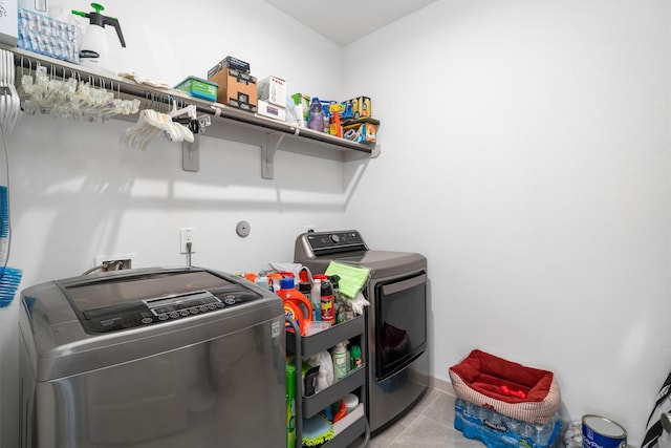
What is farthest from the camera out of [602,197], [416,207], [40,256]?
[416,207]

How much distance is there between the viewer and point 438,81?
200 centimetres

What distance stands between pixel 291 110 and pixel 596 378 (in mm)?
2092

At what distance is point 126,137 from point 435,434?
6.55ft

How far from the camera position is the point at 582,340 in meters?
1.55

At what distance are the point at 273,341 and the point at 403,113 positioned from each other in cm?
177

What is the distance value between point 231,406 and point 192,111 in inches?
39.9

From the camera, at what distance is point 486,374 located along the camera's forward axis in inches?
71.2

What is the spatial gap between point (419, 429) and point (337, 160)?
5.99 ft

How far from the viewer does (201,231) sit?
5.29ft

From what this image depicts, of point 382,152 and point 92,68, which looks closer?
point 92,68

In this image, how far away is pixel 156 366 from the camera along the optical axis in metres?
0.72

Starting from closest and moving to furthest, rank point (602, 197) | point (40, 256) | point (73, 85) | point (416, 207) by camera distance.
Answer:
point (73, 85), point (40, 256), point (602, 197), point (416, 207)

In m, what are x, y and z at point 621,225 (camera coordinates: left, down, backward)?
(-1.32, 0.00, -1.44)

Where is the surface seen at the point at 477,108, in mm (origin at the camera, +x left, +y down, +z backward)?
(-841, -682, -1849)

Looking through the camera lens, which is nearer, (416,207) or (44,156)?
(44,156)

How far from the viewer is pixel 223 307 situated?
2.84 feet

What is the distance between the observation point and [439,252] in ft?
6.59

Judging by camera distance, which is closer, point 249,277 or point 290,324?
point 290,324

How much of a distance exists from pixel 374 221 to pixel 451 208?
0.57 m

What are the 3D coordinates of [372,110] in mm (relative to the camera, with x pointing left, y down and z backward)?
(-278, -847, -2336)

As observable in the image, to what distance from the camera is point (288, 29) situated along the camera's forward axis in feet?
6.93

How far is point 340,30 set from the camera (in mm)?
2314
